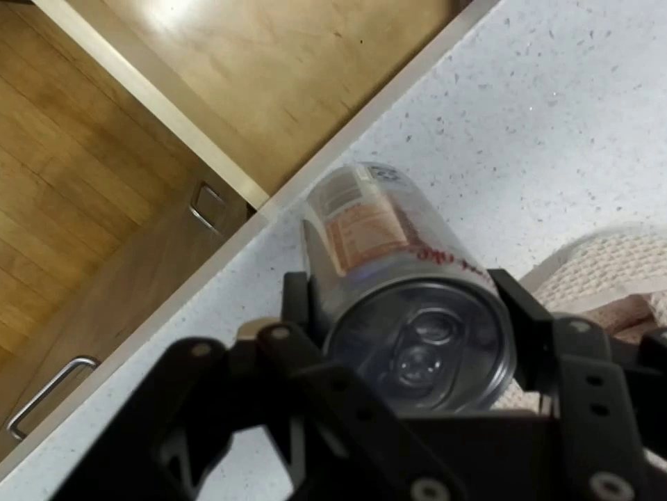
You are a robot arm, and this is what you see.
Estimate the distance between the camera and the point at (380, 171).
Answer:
The depth is 19.7 centimeters.
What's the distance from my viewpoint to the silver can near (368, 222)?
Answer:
15.7 centimeters or so.
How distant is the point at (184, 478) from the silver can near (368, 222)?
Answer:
Straight line: 9.0 centimeters.
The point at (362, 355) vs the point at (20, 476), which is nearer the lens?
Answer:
It's the point at (362, 355).
